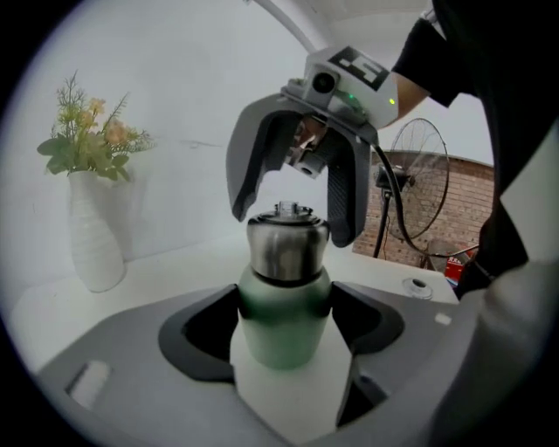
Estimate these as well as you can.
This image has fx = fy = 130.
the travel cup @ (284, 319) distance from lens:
83 millimetres
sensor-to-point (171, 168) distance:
265 millimetres
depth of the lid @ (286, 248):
82 millimetres
